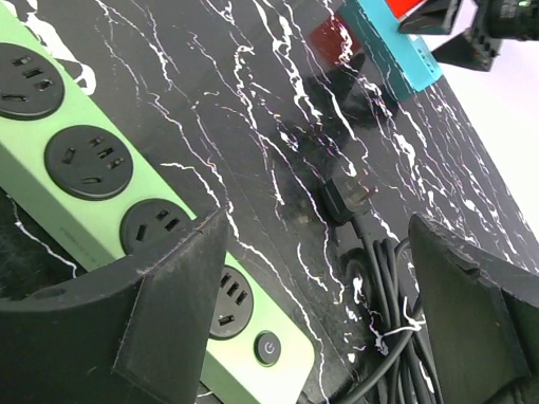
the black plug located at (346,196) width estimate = 4 cm.
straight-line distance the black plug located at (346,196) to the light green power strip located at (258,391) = 16 cm.
